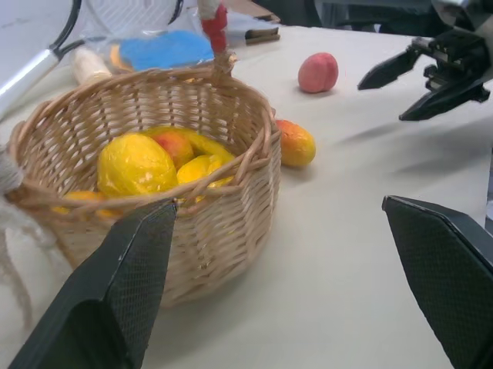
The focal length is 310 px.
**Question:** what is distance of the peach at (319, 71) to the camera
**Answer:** 47 centimeters

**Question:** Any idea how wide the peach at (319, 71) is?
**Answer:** 6 centimeters

